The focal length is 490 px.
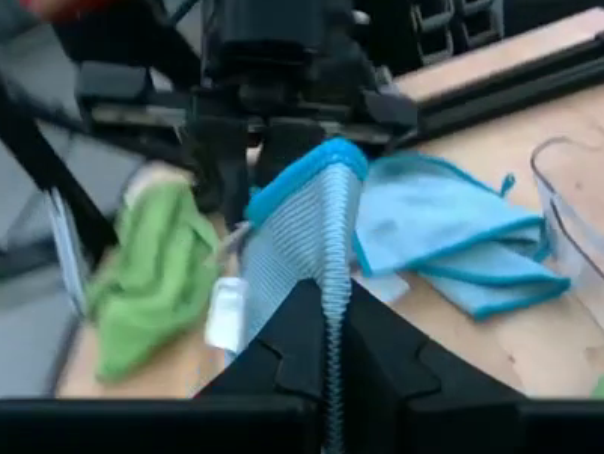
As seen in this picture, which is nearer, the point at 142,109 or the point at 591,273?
the point at 142,109

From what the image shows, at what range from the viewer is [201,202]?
62.4 centimetres

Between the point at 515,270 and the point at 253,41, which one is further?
the point at 515,270

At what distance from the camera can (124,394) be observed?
0.461 metres

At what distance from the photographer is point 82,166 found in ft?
10.113

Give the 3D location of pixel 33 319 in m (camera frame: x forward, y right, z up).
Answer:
(2.077, -1.177, -0.403)

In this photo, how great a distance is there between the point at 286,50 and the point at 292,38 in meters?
0.012

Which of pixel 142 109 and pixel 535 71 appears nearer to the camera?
pixel 142 109

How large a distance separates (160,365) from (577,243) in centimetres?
39.3

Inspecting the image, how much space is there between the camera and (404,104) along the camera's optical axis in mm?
279

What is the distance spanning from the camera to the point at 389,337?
0.077m

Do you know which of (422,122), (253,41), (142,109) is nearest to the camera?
(253,41)

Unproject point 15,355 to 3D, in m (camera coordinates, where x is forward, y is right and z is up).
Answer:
(1.934, -1.172, -0.524)

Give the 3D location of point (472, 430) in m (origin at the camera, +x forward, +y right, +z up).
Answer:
(0.044, 0.015, -0.018)

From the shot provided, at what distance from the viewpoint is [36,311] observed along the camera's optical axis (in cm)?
211.3

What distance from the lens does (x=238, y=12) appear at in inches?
8.35

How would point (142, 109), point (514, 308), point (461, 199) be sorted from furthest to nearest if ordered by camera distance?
point (461, 199)
point (514, 308)
point (142, 109)

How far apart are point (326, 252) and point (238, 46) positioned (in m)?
0.156

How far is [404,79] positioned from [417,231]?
0.349 m

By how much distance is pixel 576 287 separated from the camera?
0.392 metres

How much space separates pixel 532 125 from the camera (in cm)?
55.8

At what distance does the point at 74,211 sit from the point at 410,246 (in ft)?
1.398

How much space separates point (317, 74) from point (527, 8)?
205.8cm
